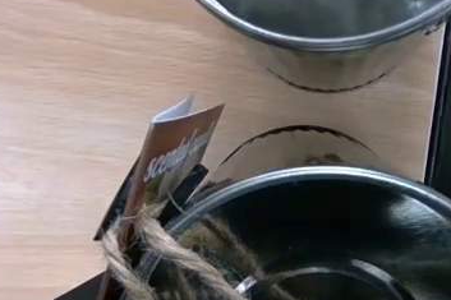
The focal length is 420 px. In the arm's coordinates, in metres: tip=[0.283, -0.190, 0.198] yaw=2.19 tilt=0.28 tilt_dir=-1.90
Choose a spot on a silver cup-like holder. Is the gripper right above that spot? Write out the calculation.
Silver cup-like holder: at (372, 281)
Where the gripper would land: (317, 265)
Error right in the image ≈ 0.012 m
Error up in the image ≈ 0.006 m (as if seen from straight overhead; perspective puts the point's pixel below the landing spot)
Image right, in the arm's axes = (cos(yaw), sin(yaw)) = (cos(2.19), sin(2.19)) = (-0.580, 0.814)
Image up, in the arm's axes = (-sin(yaw), cos(yaw)) = (-0.814, -0.580)
Move = error right · image right + error up · image up = 0.012 · (-0.580, 0.814) + 0.006 · (-0.814, -0.580) = (-0.012, 0.006) m
Target = tip + move = (0.283, -0.190) + (-0.012, 0.006) = (0.271, -0.184) m
Distance to move = √((-0.012)² + 0.006²) = 0.013 m
Lined up (within 0.02 m)? 0.013 < 0.02, so yes
